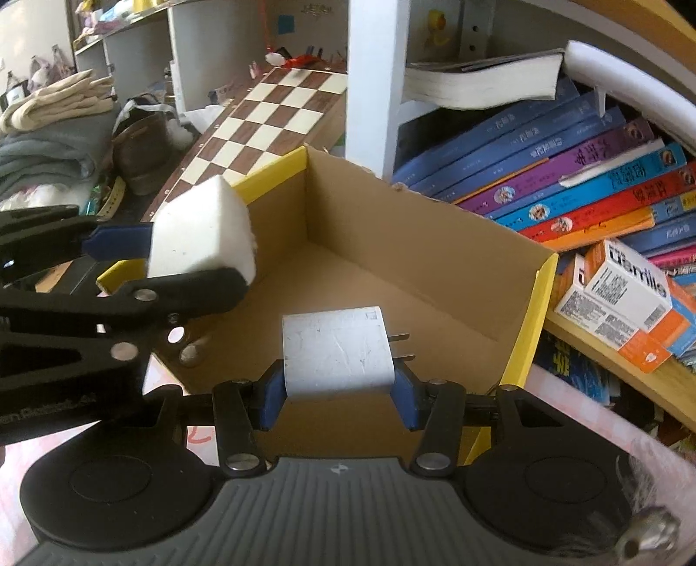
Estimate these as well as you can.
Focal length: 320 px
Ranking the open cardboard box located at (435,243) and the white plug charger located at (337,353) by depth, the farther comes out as the open cardboard box.
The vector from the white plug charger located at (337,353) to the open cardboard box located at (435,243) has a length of 16cm.
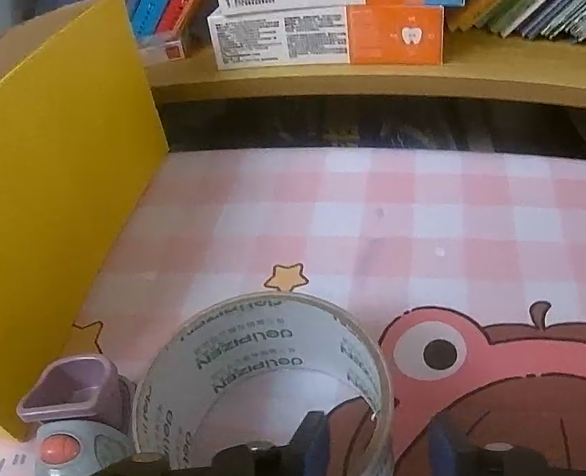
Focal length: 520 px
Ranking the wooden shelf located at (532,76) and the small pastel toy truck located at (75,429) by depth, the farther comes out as the wooden shelf.
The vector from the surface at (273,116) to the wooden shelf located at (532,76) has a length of 18cm.
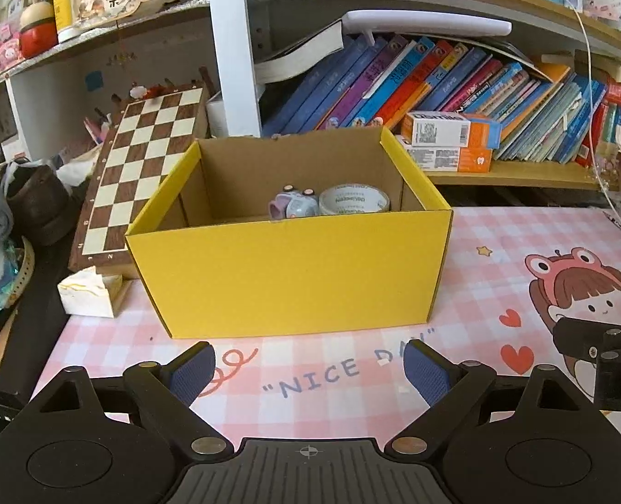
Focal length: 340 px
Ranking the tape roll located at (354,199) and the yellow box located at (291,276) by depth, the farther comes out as the tape roll.
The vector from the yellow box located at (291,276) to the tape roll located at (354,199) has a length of 21cm.
